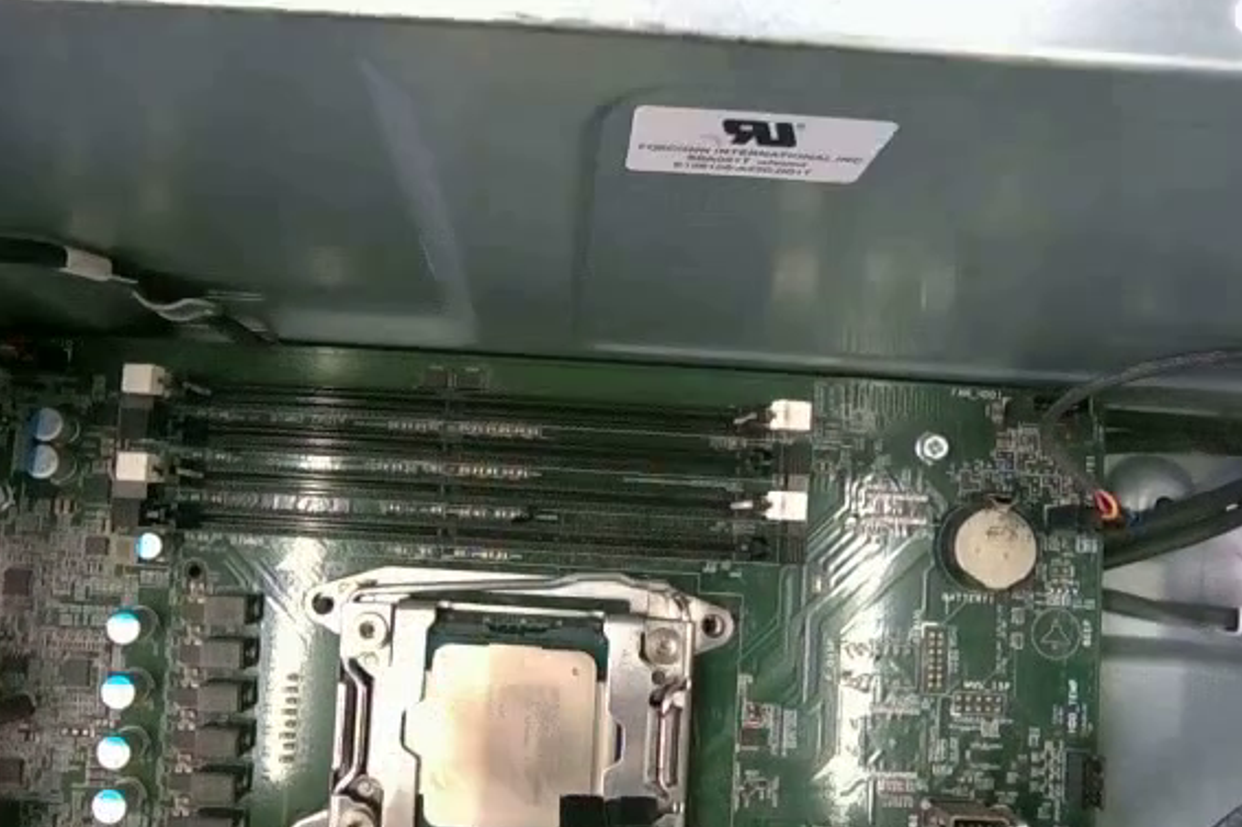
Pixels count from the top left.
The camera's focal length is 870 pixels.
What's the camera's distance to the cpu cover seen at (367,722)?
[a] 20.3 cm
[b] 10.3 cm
[a]
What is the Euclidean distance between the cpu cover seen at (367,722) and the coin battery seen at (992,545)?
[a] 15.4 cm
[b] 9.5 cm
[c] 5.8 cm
[a]
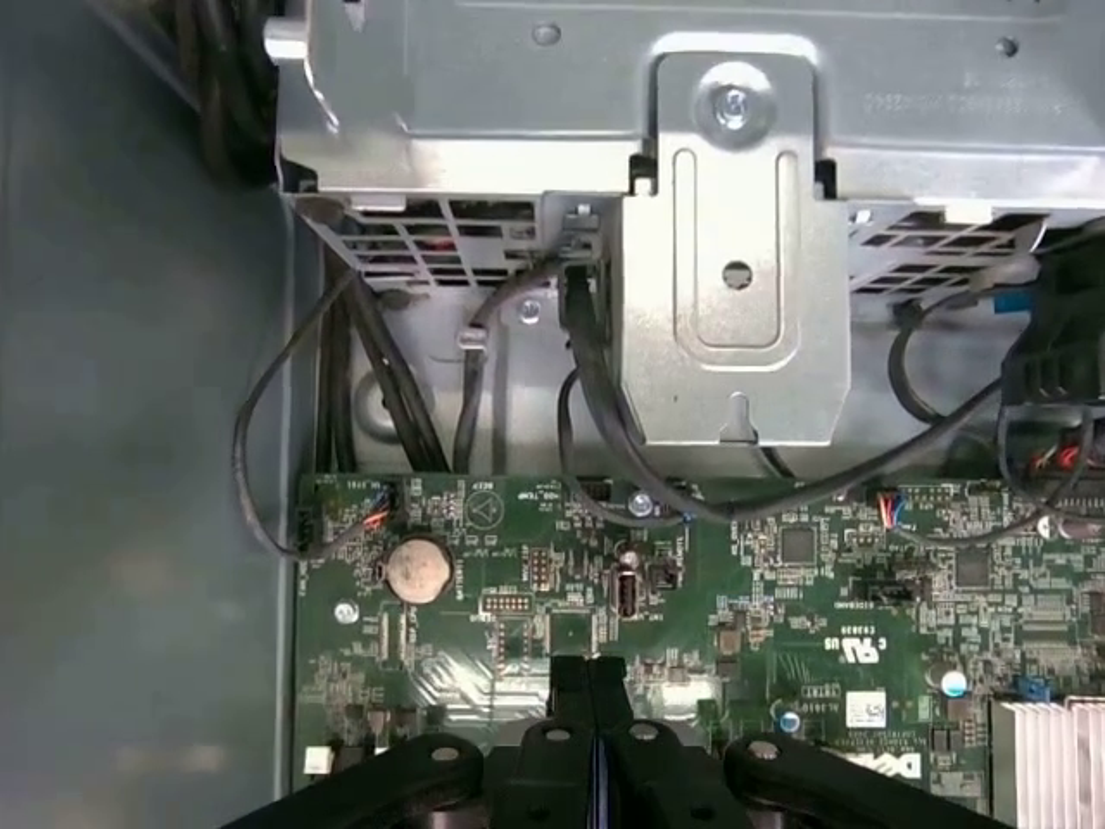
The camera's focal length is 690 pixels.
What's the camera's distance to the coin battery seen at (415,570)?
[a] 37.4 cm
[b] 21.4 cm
[b]
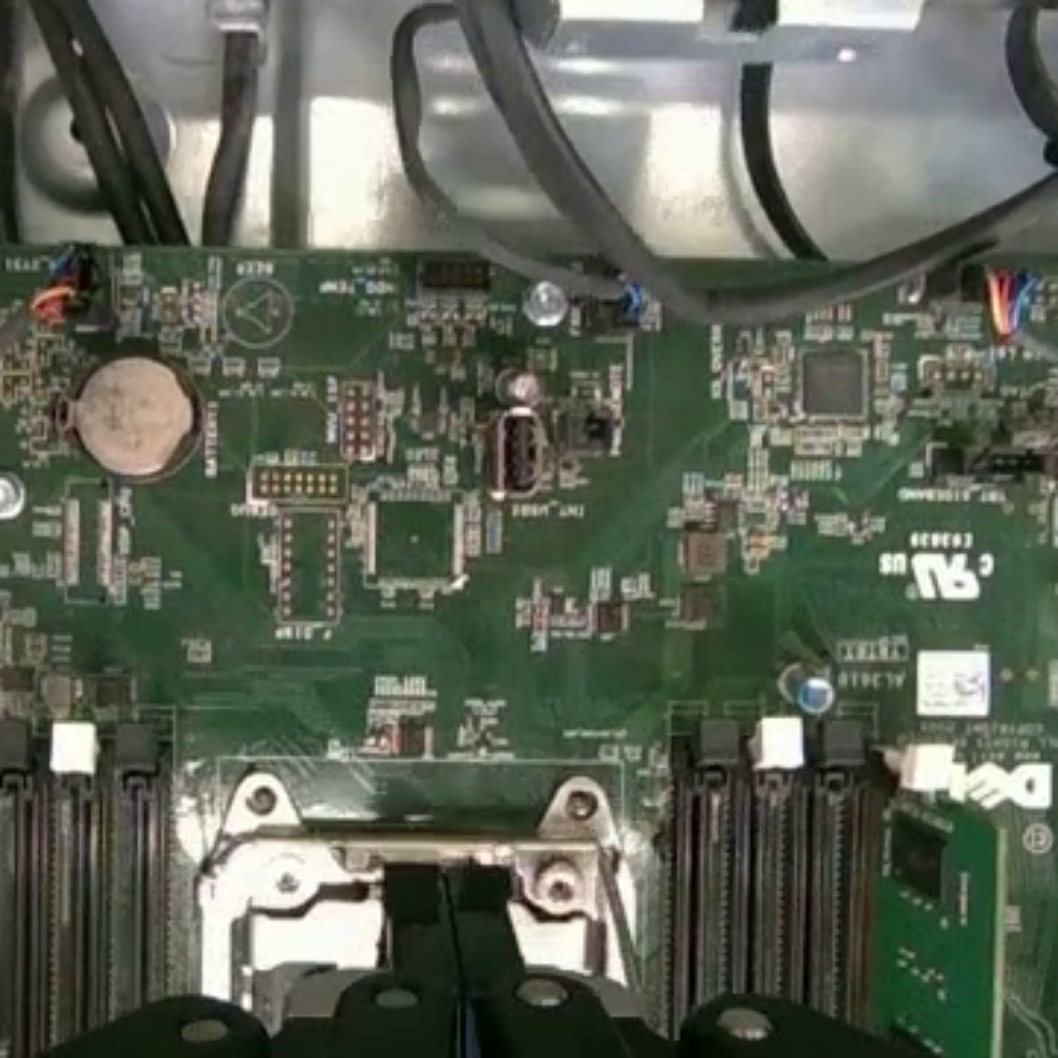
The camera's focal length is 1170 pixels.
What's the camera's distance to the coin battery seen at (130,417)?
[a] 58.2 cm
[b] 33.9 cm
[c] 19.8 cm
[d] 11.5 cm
[c]
